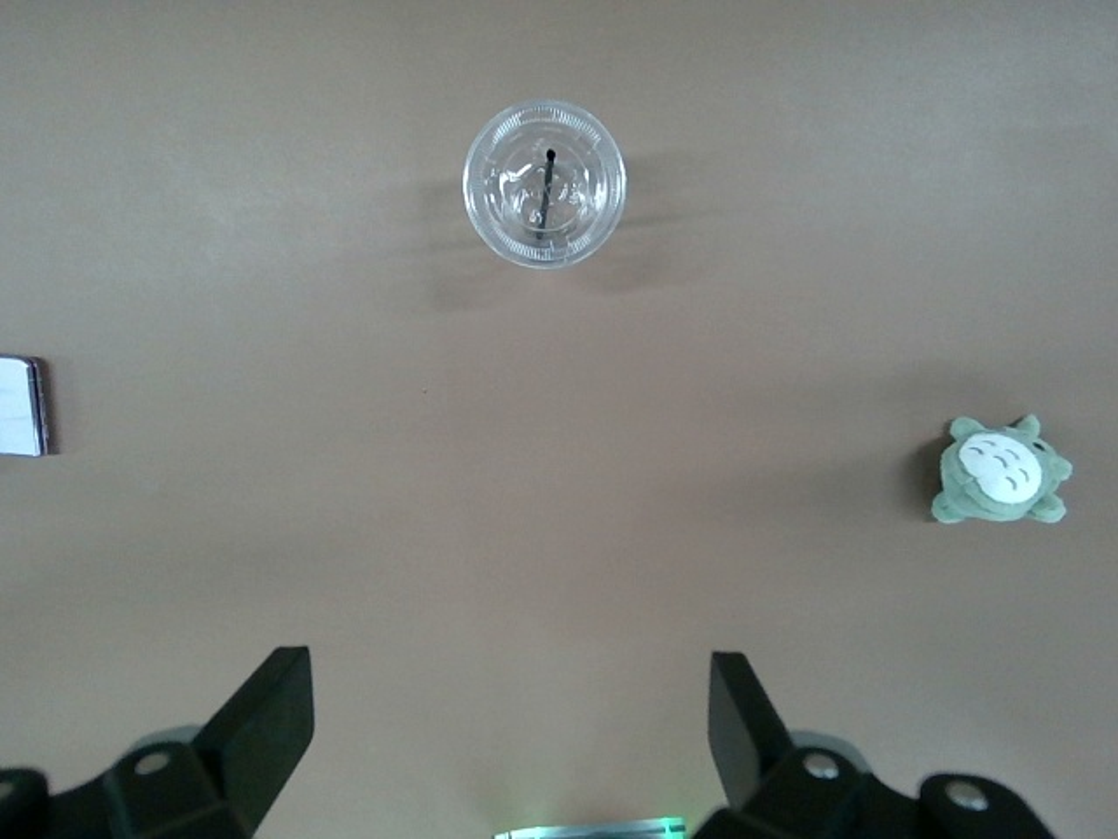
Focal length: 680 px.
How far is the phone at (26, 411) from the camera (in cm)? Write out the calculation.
Real size ≈ 8.5 cm
Edges: (26, 357), (26, 455)
Size in pixels = 455 - 357 = 98 px
Distance = focal length * real size / size in pixels = 680 * 8.5 / 98 = 59.0 cm
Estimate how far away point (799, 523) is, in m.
0.608
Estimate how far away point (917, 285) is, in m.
0.560
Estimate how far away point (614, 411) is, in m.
0.585
